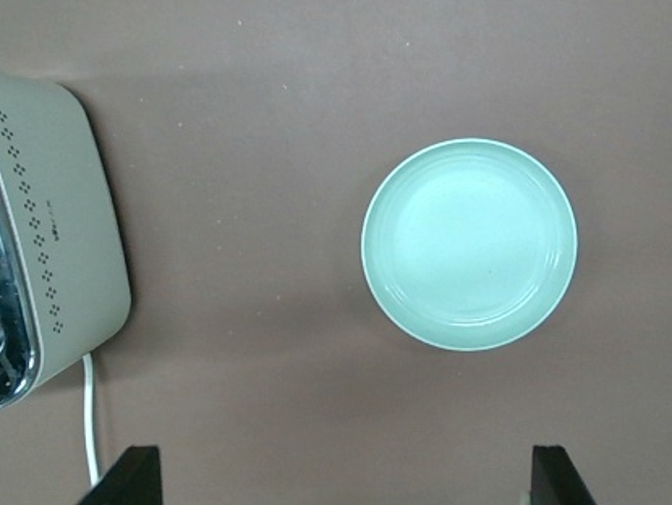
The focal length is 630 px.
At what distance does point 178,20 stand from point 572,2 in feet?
1.189

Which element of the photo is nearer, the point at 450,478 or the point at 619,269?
the point at 619,269

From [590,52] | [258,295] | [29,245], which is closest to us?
[29,245]

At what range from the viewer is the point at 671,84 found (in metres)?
0.550

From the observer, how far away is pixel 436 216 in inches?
23.18

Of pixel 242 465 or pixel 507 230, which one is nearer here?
pixel 507 230

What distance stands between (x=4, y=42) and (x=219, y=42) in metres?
0.202

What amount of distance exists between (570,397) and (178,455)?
0.399 m

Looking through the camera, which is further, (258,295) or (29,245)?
(258,295)

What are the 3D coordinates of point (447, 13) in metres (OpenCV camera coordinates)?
(0.102, -0.219, 0.558)

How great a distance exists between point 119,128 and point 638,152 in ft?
1.612

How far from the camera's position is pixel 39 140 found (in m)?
0.504

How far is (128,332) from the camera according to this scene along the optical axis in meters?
0.641

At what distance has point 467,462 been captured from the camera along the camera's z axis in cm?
63.5

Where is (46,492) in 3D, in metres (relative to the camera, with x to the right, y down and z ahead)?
(-0.295, 0.246, 0.680)

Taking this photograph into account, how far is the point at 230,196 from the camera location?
60.8 centimetres

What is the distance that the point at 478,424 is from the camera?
62.7 centimetres

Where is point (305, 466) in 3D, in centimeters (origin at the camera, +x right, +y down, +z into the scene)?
(-3.0, 21.7, 65.2)

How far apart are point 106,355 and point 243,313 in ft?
0.477

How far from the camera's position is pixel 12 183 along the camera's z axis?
0.459 metres

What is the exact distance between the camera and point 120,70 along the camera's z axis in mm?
595

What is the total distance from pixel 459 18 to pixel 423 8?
0.111 ft

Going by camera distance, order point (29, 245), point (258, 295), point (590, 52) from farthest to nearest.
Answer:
point (258, 295) → point (590, 52) → point (29, 245)
